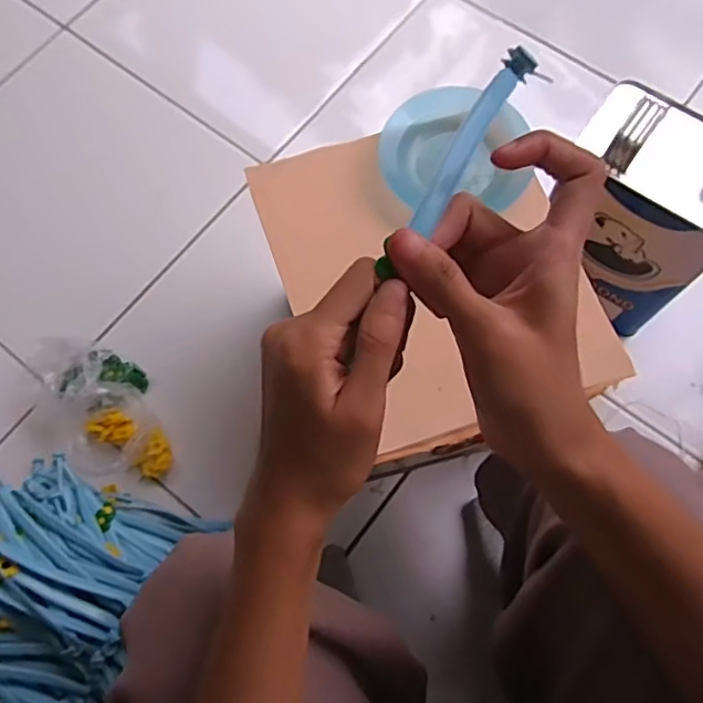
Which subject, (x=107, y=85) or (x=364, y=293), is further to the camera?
(x=107, y=85)

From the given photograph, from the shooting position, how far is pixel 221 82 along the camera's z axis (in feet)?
3.37

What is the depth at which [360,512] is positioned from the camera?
27.20 inches

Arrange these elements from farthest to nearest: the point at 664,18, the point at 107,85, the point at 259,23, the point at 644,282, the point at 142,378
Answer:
the point at 664,18
the point at 259,23
the point at 107,85
the point at 142,378
the point at 644,282

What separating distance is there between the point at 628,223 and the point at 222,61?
0.73 meters

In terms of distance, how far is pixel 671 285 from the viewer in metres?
0.62

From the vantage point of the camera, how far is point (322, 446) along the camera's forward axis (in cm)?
24.2

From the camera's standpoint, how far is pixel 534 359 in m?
0.23

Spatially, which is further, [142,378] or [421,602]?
[142,378]

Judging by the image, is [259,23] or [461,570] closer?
[461,570]

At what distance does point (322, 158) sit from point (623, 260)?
316 millimetres

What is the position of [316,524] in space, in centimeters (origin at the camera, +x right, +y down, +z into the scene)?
(-1.4, 7.2, 25.9)

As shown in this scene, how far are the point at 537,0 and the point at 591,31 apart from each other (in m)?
0.14

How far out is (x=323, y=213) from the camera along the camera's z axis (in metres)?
0.54

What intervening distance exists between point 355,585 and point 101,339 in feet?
1.34

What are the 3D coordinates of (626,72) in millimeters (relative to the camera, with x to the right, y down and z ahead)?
(603, -613, 1368)

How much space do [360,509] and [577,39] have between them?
1227 millimetres

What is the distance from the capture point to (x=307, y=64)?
1.04m

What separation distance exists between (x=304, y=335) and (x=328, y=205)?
32.2 cm

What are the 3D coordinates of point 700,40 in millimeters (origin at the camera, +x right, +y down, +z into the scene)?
(671, -598, 1198)

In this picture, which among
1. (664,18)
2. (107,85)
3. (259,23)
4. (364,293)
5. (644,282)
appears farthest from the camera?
(664,18)

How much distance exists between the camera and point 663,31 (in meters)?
1.25

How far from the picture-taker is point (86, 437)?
68.3 cm
